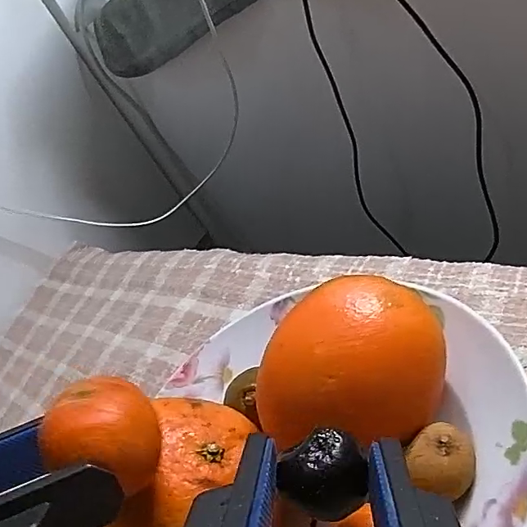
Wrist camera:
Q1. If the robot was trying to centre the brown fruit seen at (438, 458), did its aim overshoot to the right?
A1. No.

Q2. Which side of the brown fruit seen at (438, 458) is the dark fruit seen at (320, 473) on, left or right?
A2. Left.

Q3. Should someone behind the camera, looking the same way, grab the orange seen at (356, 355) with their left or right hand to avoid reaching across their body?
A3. Right.

